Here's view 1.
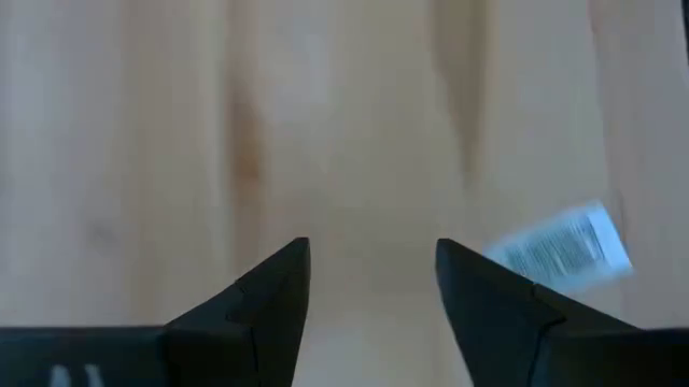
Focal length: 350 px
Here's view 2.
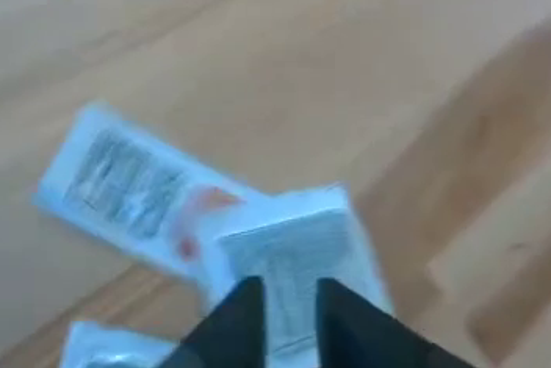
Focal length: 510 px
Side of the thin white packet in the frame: left.
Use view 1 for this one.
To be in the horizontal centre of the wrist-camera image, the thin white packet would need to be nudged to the left.
